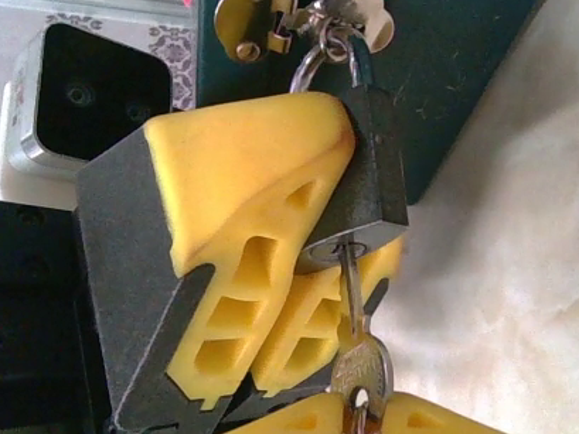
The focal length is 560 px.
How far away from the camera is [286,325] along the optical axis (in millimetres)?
119

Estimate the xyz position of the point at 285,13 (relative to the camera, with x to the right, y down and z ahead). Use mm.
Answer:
(-1, -42, 115)

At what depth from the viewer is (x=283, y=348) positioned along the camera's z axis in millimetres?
122

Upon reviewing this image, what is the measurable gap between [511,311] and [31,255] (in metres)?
0.118

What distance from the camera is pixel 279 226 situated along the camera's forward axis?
0.329 feet

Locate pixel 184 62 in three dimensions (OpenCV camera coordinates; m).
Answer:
(-0.151, -0.226, 0.834)

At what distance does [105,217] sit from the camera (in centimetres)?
12.0

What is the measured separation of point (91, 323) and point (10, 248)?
25mm

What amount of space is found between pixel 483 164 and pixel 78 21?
0.783 m

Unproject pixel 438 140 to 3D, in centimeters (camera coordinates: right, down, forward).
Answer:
(4.4, -2.3, 16.3)

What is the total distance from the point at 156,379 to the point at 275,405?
0.136 ft

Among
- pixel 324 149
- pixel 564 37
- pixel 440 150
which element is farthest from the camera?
pixel 440 150

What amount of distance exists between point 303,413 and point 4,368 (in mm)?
73

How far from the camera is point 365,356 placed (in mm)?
92

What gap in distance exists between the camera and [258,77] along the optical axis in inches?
5.16

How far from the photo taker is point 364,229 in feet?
0.328

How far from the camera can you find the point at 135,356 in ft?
0.341

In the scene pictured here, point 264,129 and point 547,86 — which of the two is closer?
point 264,129

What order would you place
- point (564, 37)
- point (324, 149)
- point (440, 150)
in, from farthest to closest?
1. point (440, 150)
2. point (564, 37)
3. point (324, 149)

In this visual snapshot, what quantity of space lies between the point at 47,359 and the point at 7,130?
0.259 ft

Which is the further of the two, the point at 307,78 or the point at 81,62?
the point at 81,62

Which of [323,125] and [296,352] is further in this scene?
[296,352]

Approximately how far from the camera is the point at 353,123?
4.13 inches
